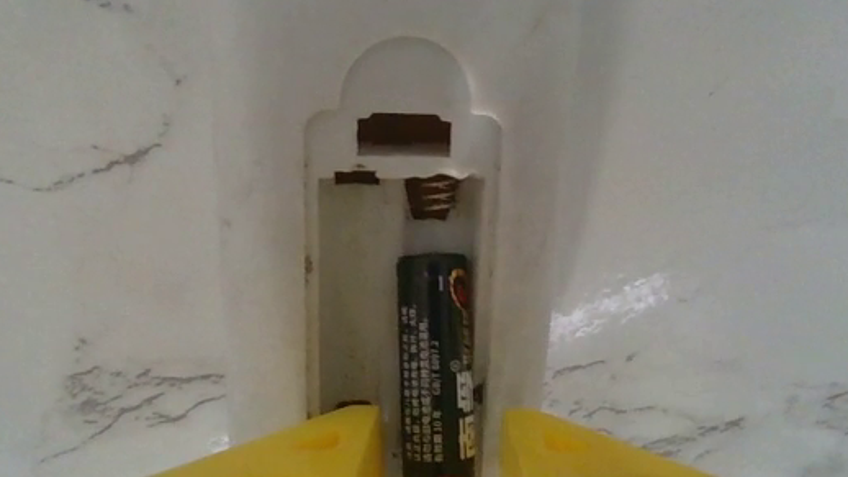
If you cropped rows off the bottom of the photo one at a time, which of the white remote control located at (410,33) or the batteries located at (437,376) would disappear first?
the batteries
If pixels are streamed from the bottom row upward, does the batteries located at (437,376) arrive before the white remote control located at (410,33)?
yes
